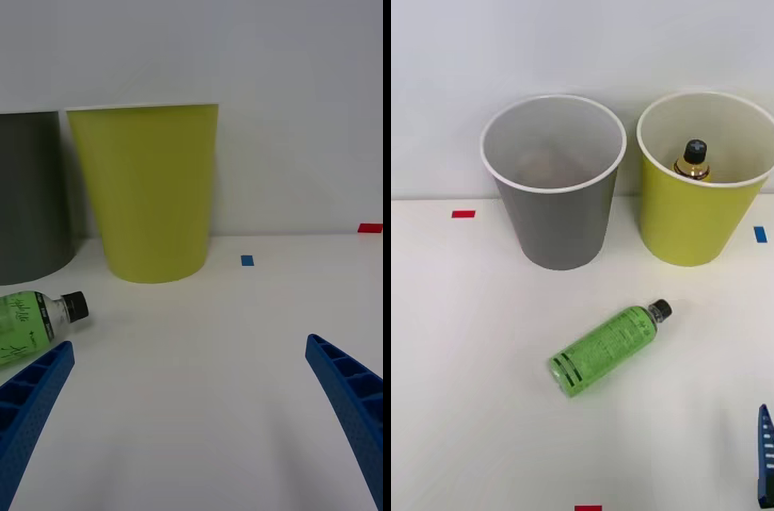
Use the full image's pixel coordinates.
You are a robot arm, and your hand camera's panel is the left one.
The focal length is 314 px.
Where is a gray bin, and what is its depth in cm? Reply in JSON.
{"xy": [31, 196], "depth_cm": 42.0}
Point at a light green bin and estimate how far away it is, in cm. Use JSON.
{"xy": [147, 189], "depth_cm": 37.4}
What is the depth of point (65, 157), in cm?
52.0
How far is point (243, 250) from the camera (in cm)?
53.9
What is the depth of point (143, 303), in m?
0.406
